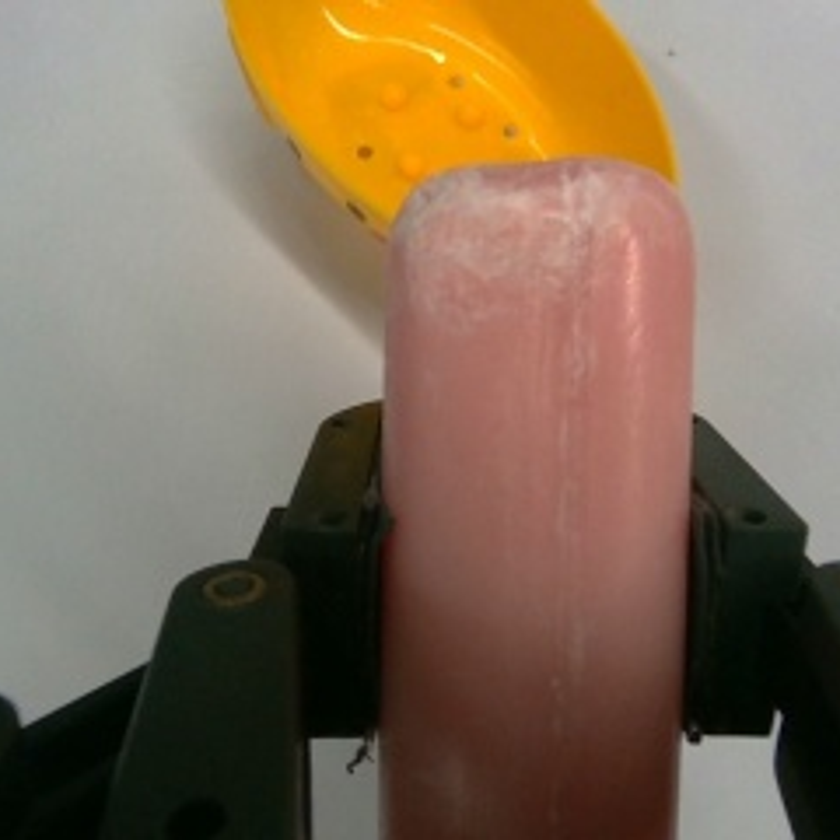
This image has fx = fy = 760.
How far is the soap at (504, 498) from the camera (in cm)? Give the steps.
Actual size ≈ 3.0 cm
Edges: (385, 497), (686, 501)
Size in the image = √((686 - 385)² + (501 - 497)²) = 301 px
Distance = focal length · actual size / size in the image = 760 · 3.0 / 301 = 7.6 cm
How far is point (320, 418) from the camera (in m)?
0.210
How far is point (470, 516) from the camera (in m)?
0.074
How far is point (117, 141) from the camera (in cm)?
22.7
